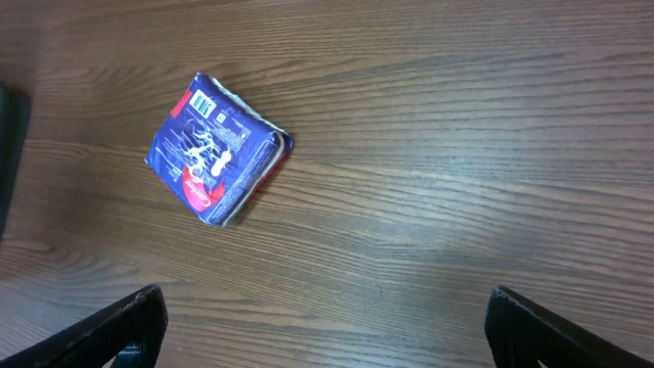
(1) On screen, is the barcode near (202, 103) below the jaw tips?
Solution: no
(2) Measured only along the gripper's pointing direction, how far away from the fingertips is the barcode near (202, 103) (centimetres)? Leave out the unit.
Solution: 28.7
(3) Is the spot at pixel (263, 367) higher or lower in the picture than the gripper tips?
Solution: lower
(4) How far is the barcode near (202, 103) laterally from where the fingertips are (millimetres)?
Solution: 133 to the left
